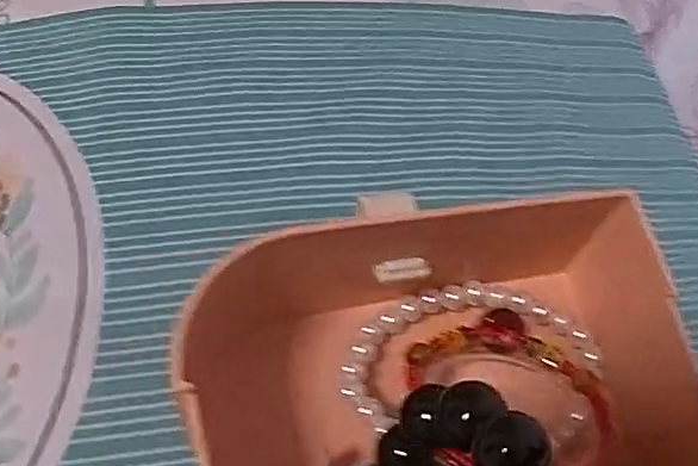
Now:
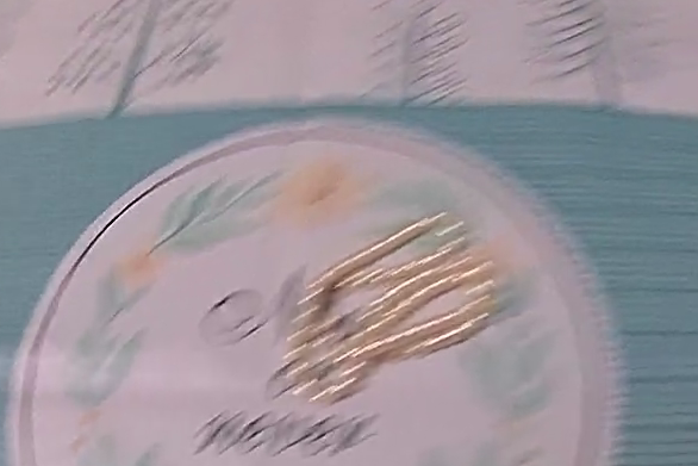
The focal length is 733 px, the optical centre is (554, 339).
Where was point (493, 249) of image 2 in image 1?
[0, 164]
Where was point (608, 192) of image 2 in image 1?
[125, 89]
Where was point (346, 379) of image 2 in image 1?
out of view
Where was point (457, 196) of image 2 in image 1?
out of view
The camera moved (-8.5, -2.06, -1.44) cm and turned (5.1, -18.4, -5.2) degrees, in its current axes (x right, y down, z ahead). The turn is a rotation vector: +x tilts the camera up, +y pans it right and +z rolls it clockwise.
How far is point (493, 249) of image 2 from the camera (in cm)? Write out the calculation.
Same point in image 1: (0, 164)
Lens distortion: too large to triangulate
Depth by eye ≈ 24.8 cm
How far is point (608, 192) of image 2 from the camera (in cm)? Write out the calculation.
Same point in image 1: (125, 89)
Lens distortion: too large to triangulate
Depth by eye ≈ 26.7 cm
